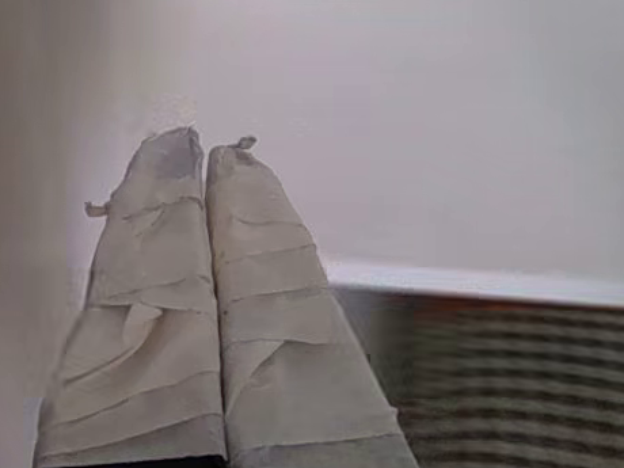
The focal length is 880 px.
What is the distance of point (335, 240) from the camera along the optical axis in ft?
1.379

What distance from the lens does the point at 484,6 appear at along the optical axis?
55.6cm

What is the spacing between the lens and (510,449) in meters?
0.777

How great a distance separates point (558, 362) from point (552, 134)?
15.23 inches

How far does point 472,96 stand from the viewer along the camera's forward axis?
0.500 meters

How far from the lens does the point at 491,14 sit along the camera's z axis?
0.552 meters

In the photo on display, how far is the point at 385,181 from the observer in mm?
450

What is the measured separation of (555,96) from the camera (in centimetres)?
50.6

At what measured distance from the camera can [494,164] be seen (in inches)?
18.33

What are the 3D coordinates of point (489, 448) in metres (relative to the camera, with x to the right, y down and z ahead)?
(0.138, 0.175, 0.777)

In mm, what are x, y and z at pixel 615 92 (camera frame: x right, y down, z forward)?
(156, -76, 512)

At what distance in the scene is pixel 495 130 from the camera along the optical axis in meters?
0.483

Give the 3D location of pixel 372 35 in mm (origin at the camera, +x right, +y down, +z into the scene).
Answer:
(32, -115, 526)
